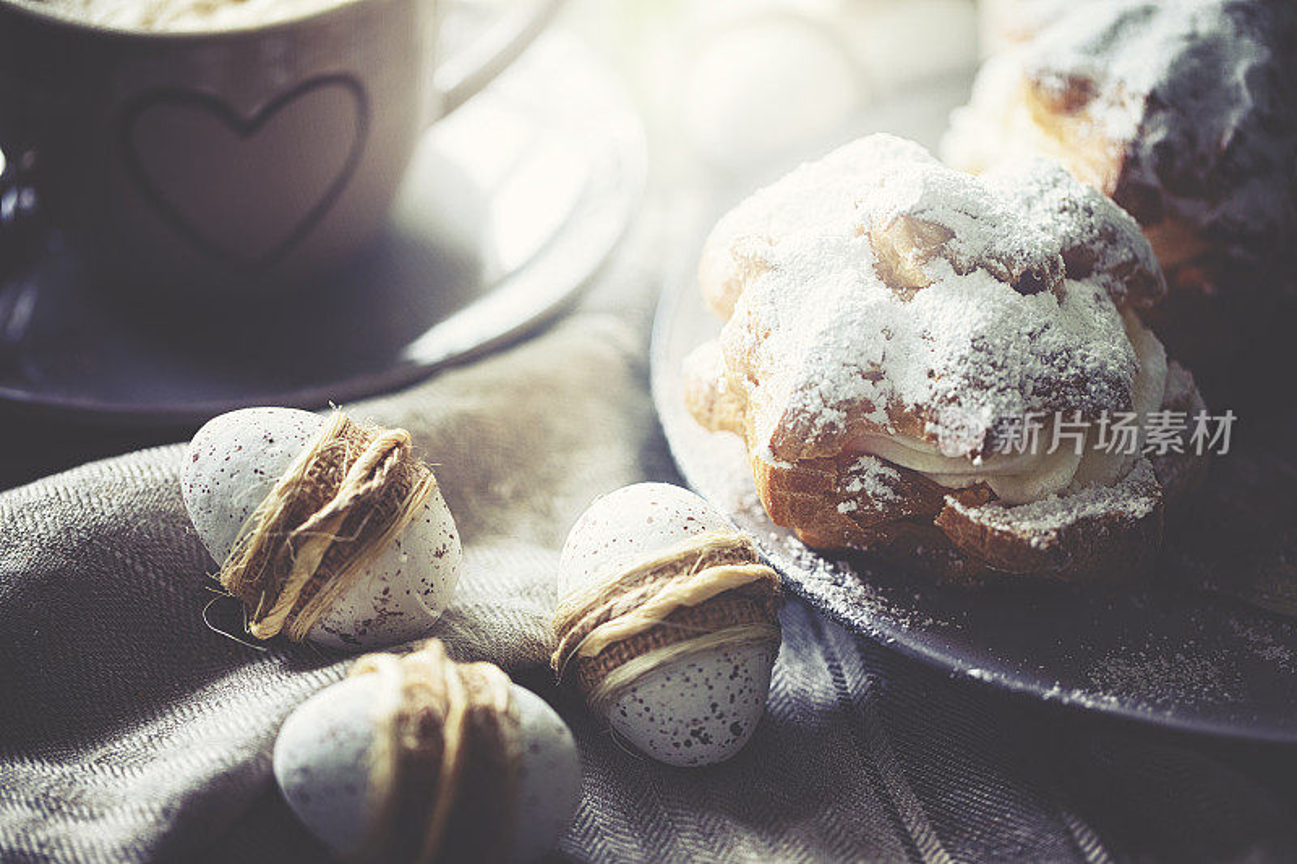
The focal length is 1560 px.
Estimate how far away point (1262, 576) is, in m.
0.239
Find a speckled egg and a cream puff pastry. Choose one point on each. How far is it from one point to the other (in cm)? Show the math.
Speckled egg: at (346, 769), depth ≈ 19.2 cm
Cream puff pastry: at (944, 363), depth ≈ 22.4 cm
Gap across the image ≈ 9.5 cm
Depth gap = 22.4 − 19.2 = 3.2 cm
Total distance = √(gap across the image² + depth gap²) = √(9.5² + 3.2²) = 10.0 cm
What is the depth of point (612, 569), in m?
0.218
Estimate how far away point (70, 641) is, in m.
0.222
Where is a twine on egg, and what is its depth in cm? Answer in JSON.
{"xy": [323, 526], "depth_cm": 21.0}
